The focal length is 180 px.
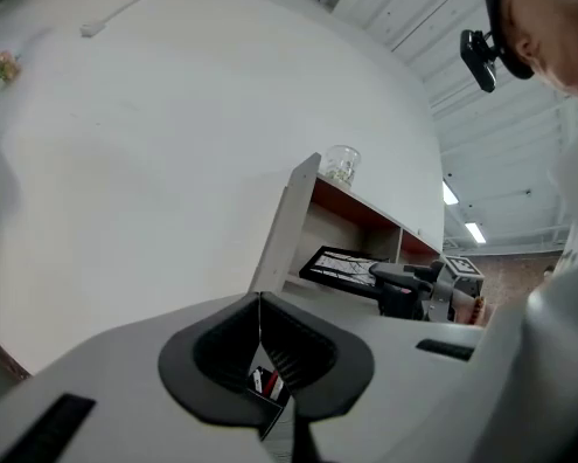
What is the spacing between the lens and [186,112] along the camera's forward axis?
36.4cm

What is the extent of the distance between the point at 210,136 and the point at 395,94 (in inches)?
44.15

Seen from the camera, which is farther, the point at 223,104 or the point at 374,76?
the point at 374,76

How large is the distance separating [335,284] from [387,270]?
92mm

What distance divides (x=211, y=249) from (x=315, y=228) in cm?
28.5

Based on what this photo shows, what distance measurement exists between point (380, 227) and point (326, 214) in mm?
166

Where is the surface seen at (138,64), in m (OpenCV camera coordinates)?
(-0.465, -0.531, 0.286)

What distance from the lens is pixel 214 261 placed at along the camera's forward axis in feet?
1.282

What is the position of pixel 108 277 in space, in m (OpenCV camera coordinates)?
(-0.412, 0.124, 0.281)

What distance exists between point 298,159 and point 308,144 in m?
0.073

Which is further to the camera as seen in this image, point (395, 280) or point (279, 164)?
point (279, 164)

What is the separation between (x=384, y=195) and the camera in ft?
2.136

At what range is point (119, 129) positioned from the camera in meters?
0.286

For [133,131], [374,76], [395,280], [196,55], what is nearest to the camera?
[395,280]

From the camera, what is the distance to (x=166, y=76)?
1.090ft

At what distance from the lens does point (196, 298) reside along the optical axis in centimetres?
37.0

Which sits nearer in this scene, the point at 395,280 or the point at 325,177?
the point at 395,280

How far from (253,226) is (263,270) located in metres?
0.115

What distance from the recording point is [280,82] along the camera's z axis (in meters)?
0.493

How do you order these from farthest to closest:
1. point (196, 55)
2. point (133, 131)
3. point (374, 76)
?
point (374, 76) > point (196, 55) > point (133, 131)

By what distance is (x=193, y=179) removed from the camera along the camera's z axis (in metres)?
0.374

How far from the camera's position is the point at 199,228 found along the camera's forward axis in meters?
0.378

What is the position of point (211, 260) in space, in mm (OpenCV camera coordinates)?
(-179, 71, 388)
